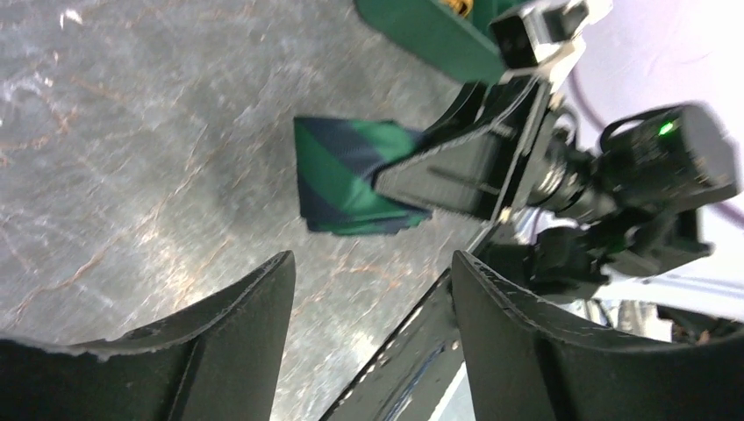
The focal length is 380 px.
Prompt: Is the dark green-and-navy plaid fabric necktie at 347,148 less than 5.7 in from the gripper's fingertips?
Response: yes

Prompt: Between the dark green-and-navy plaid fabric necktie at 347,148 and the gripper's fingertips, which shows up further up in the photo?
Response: the dark green-and-navy plaid fabric necktie at 347,148

